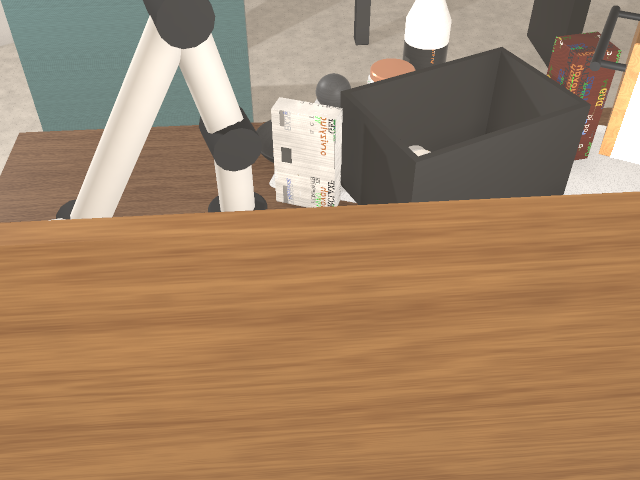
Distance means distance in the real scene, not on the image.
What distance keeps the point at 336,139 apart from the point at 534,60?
255.5 centimetres

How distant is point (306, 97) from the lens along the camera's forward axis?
9.820 feet

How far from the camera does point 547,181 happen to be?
1052 mm

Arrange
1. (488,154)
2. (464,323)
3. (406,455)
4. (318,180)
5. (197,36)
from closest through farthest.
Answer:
(464,323) < (406,455) < (197,36) < (488,154) < (318,180)

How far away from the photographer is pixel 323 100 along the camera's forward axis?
125.7cm

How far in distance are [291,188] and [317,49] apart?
2.406 meters

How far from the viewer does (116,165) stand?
34.90 inches

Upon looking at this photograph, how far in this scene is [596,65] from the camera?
0.726 metres

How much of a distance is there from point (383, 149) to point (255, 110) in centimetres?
204.4

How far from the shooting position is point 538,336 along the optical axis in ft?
1.545

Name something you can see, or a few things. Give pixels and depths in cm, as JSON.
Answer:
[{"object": "box", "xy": [307, 152], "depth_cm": 100.8}]

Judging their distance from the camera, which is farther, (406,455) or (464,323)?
(406,455)

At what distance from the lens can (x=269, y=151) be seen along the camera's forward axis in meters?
1.178

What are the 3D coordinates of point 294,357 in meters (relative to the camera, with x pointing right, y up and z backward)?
(-0.017, -0.080, -0.467)

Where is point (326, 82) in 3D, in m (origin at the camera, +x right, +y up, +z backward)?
(0.012, 0.286, -1.247)

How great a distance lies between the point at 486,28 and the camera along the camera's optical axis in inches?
137.03

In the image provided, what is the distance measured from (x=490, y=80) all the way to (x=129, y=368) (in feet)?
2.833

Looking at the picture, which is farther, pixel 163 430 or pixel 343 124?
pixel 343 124
